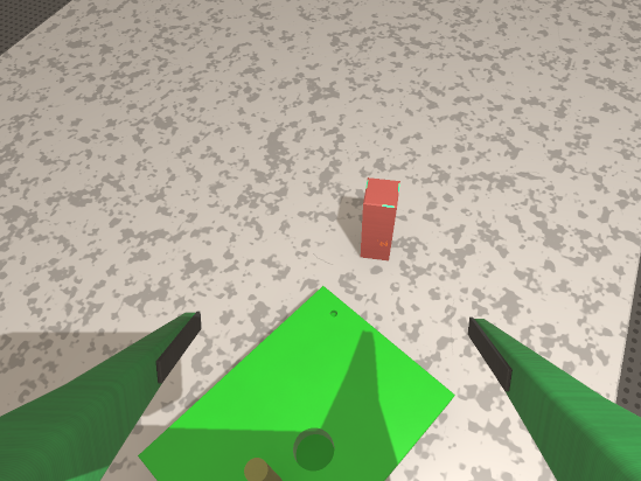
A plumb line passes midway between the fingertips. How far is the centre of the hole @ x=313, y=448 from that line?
2.7 centimeters
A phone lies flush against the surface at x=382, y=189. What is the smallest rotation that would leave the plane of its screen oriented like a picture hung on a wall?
90°
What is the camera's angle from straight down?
35°
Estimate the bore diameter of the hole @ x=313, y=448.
2.4 centimeters
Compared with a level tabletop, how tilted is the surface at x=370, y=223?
90°
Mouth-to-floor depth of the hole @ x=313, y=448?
1.9 centimeters
